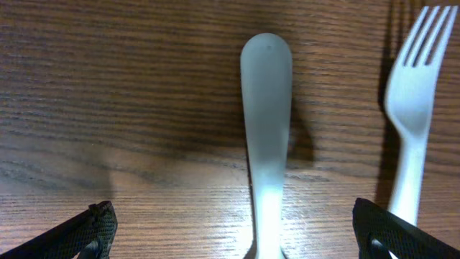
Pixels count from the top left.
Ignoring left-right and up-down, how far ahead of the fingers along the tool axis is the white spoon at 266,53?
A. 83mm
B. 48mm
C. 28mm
C
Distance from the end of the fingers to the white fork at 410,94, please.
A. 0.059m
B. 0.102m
B
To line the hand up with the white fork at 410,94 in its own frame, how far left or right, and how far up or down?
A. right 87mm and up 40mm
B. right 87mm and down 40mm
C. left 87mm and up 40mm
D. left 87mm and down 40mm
A
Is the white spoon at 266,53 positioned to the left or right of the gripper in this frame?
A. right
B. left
A
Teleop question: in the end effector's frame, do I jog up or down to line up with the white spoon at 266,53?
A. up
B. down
A
